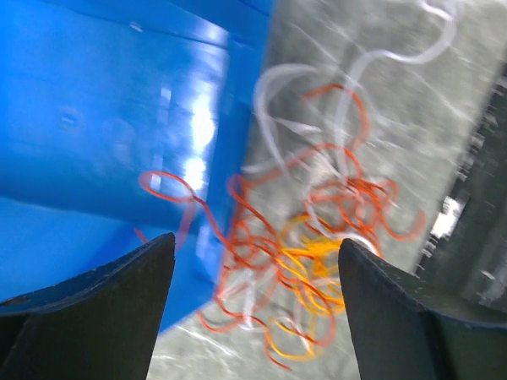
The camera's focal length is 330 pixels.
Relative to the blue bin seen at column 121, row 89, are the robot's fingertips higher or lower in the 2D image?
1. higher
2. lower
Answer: 2. lower
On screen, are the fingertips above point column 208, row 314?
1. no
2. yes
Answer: 2. yes
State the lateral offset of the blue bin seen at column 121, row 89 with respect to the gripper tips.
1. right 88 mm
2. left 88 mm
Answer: 2. left 88 mm
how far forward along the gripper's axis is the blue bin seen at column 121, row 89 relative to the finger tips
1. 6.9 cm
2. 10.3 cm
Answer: 2. 10.3 cm
